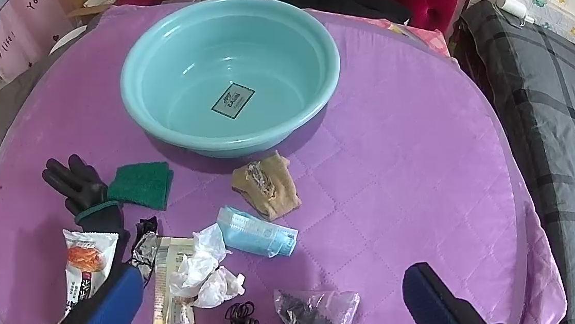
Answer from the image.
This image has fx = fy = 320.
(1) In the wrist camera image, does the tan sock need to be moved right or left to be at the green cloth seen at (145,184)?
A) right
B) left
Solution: B
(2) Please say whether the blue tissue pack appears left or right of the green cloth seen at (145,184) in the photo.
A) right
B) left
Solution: A
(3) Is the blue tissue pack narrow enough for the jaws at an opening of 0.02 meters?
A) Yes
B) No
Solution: B
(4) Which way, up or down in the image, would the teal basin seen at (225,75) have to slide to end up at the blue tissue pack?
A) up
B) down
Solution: B
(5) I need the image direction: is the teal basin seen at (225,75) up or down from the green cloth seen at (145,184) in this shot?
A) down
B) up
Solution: B
